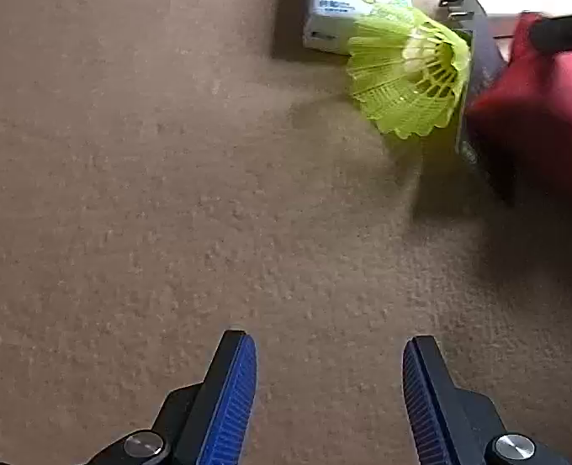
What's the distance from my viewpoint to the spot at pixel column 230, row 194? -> 0.215 m.
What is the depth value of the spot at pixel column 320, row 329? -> 0.195 m.
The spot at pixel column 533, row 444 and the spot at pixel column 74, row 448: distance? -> 0.154 m.
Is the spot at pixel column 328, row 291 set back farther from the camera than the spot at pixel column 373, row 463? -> Yes.
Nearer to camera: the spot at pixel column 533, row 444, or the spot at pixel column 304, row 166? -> The spot at pixel column 533, row 444.
